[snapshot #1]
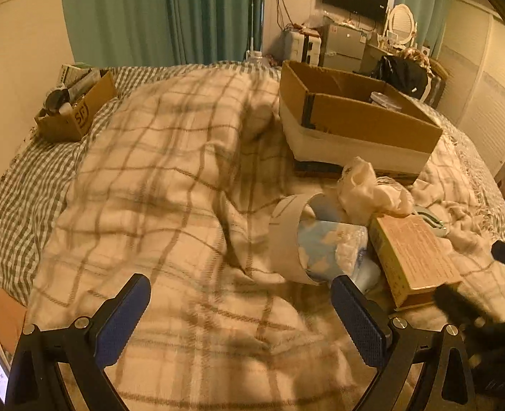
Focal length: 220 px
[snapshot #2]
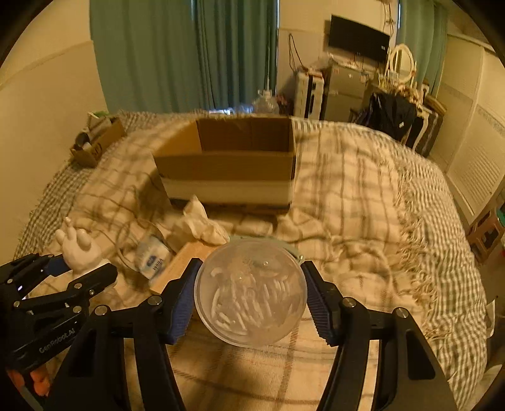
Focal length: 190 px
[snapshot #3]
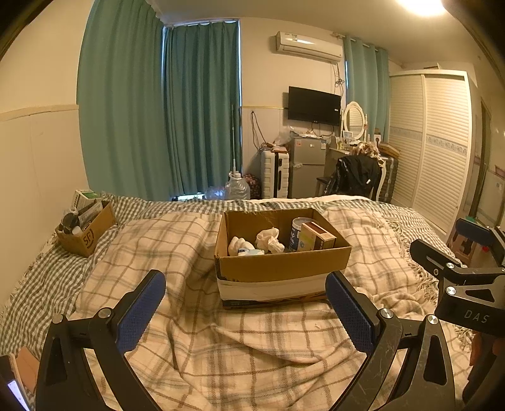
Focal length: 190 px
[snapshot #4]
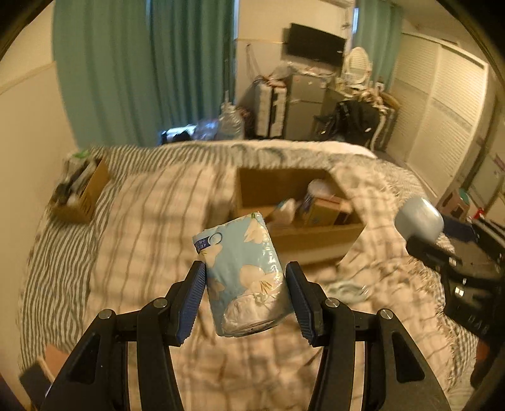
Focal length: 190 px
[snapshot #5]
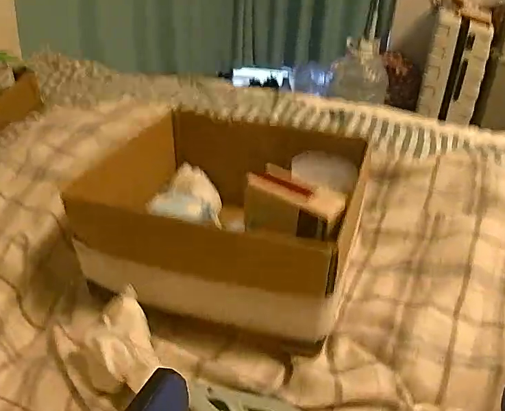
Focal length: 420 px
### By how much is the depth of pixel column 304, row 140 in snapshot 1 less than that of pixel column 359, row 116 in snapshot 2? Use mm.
961 mm.

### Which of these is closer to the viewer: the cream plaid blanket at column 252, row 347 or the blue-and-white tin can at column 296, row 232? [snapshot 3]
The cream plaid blanket.

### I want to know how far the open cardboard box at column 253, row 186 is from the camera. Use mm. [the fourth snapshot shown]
432 mm.

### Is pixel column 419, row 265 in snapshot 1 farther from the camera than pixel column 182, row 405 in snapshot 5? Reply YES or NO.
YES.

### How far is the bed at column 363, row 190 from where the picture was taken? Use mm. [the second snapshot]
366 mm.

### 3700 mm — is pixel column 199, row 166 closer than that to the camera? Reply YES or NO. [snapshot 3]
YES.

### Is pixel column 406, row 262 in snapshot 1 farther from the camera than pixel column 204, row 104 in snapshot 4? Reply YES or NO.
NO.

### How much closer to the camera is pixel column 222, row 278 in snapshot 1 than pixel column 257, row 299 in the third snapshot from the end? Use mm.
97 mm.

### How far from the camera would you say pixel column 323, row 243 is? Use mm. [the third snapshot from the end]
307 mm.

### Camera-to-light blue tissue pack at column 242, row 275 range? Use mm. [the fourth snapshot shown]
107 mm.

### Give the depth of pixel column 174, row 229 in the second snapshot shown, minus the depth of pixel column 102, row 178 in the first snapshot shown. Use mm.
51 mm.

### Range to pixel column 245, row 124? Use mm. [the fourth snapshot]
1984 mm.

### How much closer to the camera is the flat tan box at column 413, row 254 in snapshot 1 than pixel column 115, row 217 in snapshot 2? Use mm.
169 mm.

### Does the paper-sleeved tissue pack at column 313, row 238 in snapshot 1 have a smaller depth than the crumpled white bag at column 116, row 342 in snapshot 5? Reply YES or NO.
YES.

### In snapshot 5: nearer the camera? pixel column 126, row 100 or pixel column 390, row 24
Pixel column 126, row 100.

